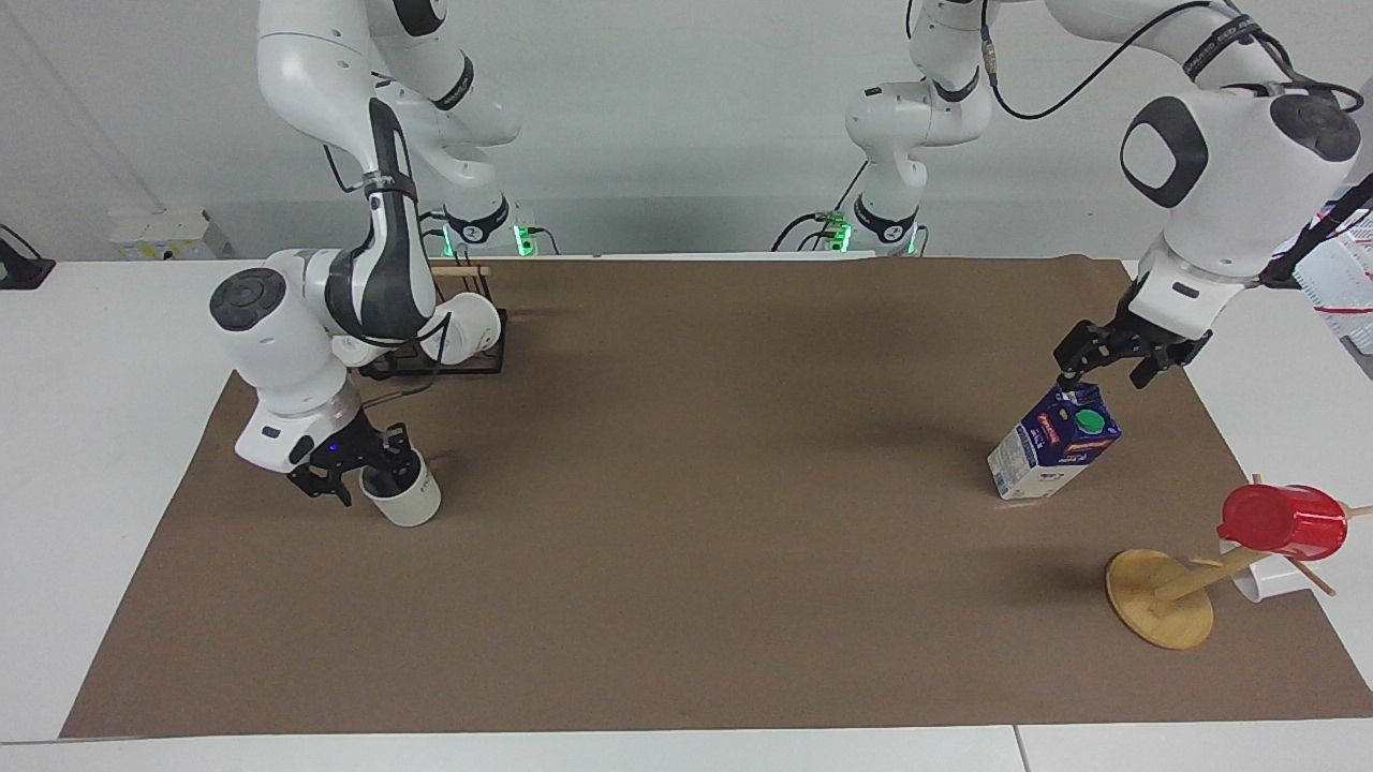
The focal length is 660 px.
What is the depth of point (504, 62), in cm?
155.9
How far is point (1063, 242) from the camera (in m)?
2.118
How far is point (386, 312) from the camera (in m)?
0.685
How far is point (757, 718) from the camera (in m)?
0.789
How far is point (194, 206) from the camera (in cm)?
183.8
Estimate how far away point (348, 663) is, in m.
0.817
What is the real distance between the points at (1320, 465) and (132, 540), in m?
1.745
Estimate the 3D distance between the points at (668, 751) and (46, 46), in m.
1.991
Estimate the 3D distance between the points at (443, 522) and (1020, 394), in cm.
91.6
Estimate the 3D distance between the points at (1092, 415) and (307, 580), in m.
1.038
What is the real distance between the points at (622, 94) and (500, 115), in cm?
62.2
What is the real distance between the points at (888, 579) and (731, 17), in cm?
126.6
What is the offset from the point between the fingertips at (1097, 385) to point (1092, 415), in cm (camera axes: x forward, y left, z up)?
3.6, -1.5, -3.7
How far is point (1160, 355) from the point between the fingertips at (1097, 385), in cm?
8.0
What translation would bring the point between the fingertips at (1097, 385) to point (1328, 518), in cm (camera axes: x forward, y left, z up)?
-15.5, -12.4, -12.8
